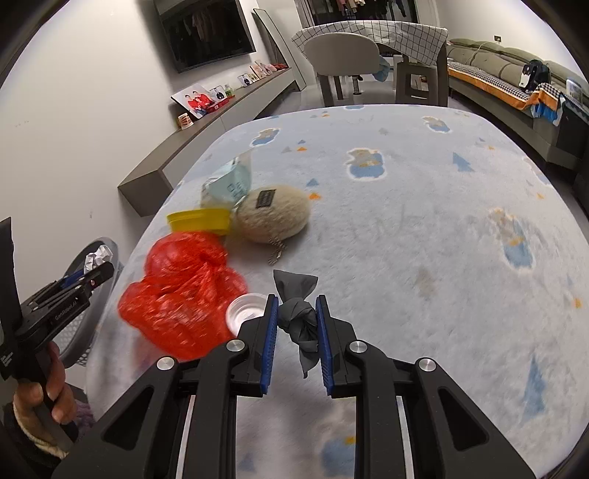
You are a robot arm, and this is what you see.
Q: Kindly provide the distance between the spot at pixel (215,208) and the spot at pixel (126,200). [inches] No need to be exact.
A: 38 in
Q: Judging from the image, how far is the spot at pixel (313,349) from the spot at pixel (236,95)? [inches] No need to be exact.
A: 68 in
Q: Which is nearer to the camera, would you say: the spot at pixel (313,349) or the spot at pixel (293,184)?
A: the spot at pixel (313,349)
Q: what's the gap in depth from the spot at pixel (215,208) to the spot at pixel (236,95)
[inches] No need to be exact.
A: 44 in
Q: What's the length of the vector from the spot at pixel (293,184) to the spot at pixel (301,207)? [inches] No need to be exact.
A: 4 in
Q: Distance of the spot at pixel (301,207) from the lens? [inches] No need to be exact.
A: 8 in
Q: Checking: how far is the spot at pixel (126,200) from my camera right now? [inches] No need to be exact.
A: 32 in
